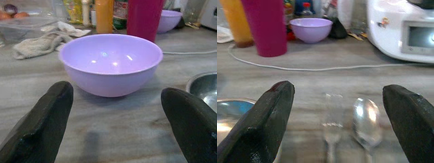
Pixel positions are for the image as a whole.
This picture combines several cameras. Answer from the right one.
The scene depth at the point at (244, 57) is 0.364 meters.
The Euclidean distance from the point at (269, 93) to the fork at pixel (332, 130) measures 0.122 meters.
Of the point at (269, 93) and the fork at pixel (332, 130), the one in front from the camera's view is the point at (269, 93).
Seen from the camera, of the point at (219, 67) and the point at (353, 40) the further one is the point at (353, 40).
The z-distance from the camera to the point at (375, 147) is 0.165 meters.
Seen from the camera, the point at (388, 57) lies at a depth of 0.383 meters.
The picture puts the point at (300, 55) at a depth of 0.380 meters.
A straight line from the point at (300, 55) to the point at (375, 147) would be 0.293 meters long.
